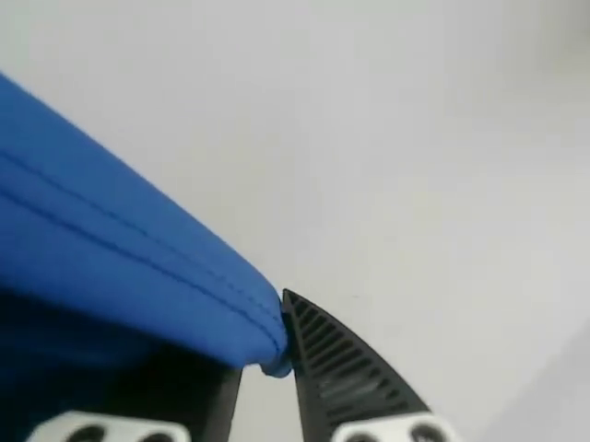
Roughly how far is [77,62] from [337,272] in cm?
41.3

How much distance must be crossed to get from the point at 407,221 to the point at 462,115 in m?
0.170

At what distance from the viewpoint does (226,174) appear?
533 millimetres

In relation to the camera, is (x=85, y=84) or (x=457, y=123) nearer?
(x=85, y=84)

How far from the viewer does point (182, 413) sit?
0.081m

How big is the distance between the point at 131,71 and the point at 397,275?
43.8cm

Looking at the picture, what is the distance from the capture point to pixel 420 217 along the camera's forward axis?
1.953 feet

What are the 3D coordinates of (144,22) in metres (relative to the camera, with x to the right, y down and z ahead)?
(-0.191, -0.239, 0.499)

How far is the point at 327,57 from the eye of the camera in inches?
21.64

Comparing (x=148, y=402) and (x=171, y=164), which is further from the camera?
(x=171, y=164)

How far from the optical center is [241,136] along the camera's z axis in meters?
0.534

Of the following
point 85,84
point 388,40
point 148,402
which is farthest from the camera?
point 388,40

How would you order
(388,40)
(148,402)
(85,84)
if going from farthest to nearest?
(388,40) > (85,84) > (148,402)

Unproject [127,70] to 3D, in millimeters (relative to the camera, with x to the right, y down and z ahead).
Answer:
(-211, -181, 500)

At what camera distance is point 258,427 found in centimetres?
53.1

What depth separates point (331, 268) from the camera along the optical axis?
57.2 cm

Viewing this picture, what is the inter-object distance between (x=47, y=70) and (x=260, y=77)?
24.7 cm

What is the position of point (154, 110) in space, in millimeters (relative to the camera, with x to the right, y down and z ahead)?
(-183, -135, 510)

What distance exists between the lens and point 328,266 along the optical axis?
22.49 inches

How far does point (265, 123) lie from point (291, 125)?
0.116 feet

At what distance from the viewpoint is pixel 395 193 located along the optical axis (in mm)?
584

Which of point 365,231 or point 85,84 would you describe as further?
point 365,231

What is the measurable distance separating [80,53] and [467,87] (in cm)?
50.6
